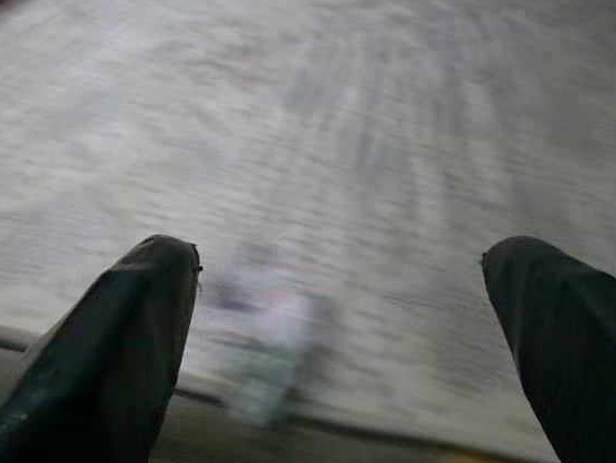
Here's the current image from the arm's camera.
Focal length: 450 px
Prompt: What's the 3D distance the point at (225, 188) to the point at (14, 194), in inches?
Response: My estimate is 6.2 in.

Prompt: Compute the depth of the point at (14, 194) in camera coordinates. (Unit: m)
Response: About 0.345 m from the camera.

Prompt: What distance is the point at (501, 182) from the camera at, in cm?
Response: Maybe 41.2 cm.

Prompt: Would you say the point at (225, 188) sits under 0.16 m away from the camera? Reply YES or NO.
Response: NO

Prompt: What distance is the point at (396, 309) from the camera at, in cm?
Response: The depth is 29.7 cm.

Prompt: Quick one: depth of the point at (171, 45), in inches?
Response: Approximately 21.5 in.

